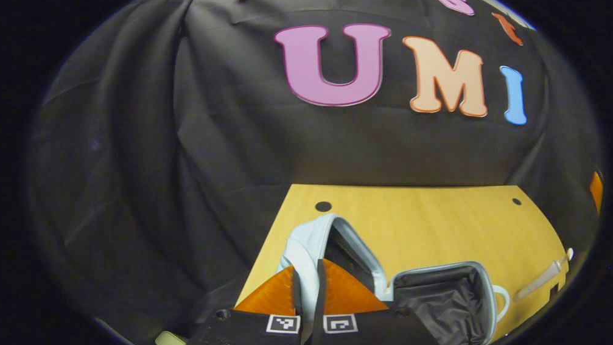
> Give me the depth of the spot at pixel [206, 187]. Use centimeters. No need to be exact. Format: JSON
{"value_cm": 70}
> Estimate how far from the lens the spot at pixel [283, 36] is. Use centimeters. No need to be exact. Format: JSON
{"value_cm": 43}
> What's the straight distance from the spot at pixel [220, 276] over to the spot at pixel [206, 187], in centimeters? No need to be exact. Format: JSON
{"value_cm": 52}
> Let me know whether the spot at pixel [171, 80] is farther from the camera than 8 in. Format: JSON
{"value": true}
